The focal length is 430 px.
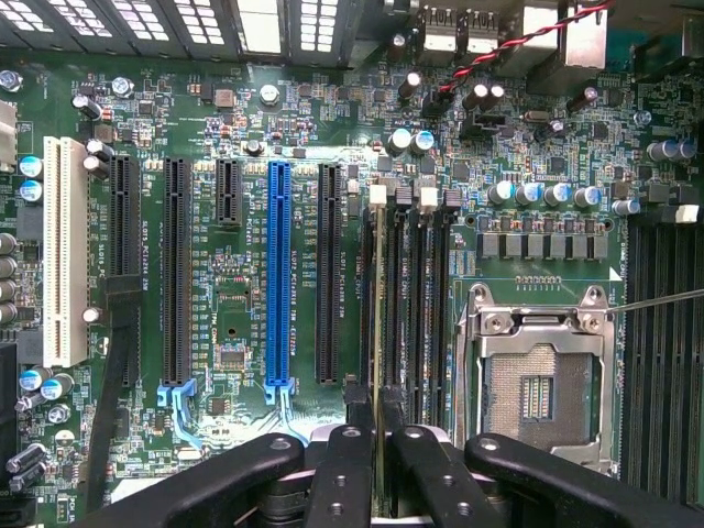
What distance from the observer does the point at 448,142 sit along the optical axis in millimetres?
193

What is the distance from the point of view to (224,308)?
0.602 ft

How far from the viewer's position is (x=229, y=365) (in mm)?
184

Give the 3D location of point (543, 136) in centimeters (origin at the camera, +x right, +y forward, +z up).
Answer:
(8.7, 19.5, 6.0)

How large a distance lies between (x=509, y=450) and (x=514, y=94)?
0.161 meters

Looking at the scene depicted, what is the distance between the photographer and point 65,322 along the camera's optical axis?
0.535 feet

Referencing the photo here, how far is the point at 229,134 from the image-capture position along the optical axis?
182 millimetres

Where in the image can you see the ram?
(378, 320)

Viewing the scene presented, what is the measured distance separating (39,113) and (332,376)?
0.161 m

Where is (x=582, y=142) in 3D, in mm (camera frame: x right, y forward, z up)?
(108, 201, 59)

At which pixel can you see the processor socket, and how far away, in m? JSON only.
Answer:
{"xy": [539, 380], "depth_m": 0.198}

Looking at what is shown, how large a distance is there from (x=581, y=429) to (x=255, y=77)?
216 millimetres

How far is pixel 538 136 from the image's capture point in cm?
19.6

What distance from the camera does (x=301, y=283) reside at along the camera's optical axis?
7.35 inches

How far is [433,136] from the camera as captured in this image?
0.631 feet

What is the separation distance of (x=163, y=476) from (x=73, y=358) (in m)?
0.063
